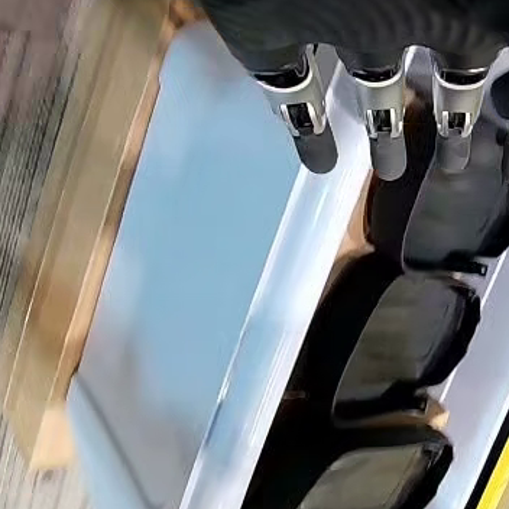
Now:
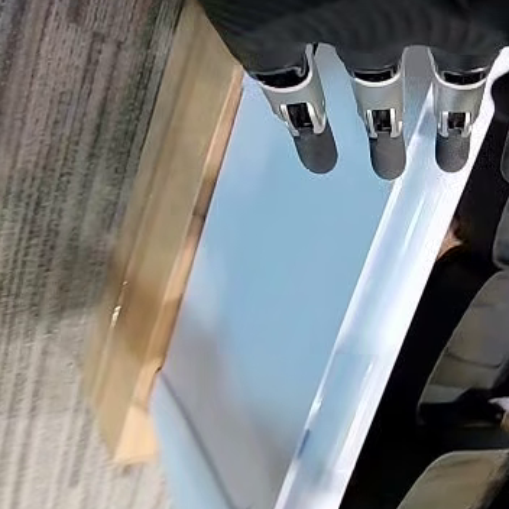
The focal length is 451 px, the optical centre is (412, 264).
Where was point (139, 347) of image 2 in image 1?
[53, 350]
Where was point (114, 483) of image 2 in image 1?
[34, 490]
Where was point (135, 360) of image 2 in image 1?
[49, 364]
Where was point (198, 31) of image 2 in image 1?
[113, 29]
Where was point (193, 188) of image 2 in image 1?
[107, 186]
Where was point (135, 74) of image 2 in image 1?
[46, 67]
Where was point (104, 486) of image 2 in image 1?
[23, 493]
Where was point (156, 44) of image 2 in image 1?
[69, 38]
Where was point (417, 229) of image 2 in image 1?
[306, 236]
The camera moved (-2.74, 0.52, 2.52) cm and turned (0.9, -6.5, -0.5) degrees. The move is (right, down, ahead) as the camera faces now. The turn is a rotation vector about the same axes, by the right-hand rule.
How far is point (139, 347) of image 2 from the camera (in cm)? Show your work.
In image 1: (53, 350)
Lens distortion: small
With the camera's turn undone = (53, 350) rotated by (-0.9, 6.5, 0.5) degrees = (128, 348)
Shift in x = 128 − 139 = -11 px
Pixels from centre = 128 − 412 = -284 px
Depth = (focal length × move right − pixels from centre × move ahead) ÷ shift = (451 × (-2.74) − (-284) × 2.52) ÷ (-11) = (-1235.74 − (-715.68)) ÷ (-11) = -520.06 ÷ (-11) = 47.3 cm
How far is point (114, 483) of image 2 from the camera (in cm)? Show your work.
In image 1: (34, 490)
Lens distortion: small
With the camera's turn undone = (34, 490) rotated by (-0.9, 6.5, 0.5) degrees = (110, 477)
Shift in y = 477 − 483 = -6 px, too small to triangulate
Depth by eye ≈ 72.6 cm
